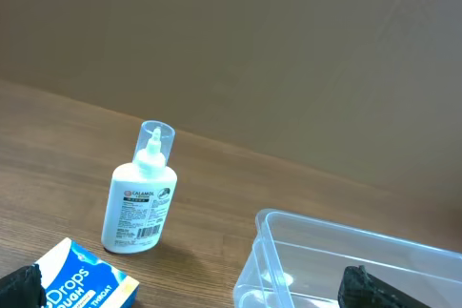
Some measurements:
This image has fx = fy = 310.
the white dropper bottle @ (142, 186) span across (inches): 2
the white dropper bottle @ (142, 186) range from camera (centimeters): 27
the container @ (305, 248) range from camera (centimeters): 30
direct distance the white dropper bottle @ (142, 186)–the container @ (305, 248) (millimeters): 167
